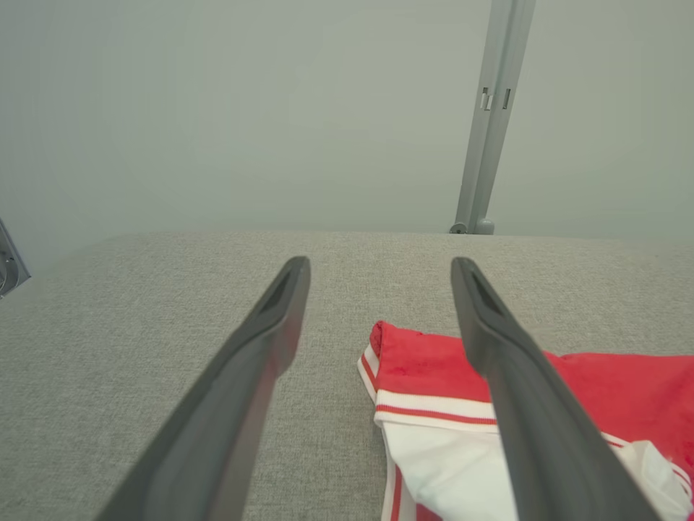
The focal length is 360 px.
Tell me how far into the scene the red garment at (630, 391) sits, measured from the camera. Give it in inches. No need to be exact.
Roughly 8 in.
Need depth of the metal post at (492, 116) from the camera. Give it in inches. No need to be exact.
Roughly 25 in.
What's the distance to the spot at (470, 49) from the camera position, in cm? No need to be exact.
Roughly 56 cm.
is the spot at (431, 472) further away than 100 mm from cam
Yes.
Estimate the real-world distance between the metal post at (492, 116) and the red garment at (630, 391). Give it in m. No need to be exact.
Roughly 0.56 m.
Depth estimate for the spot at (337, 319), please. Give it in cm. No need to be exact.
Roughly 28 cm.
